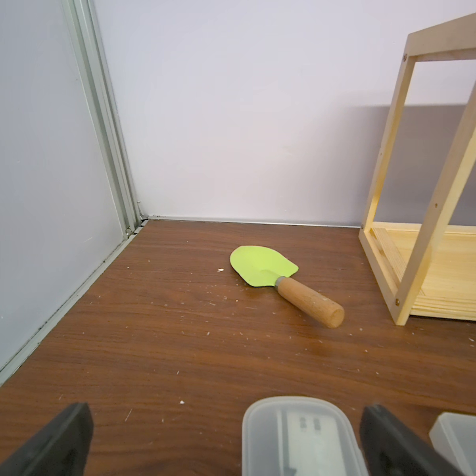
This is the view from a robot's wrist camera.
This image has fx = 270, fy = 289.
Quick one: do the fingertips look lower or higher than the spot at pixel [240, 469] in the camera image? higher
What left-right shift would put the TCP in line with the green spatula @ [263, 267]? 4.7 cm to the right
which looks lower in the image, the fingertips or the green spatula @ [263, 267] the fingertips
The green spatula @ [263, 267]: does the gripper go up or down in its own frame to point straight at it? down
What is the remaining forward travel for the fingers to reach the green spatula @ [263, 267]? 24.4 cm
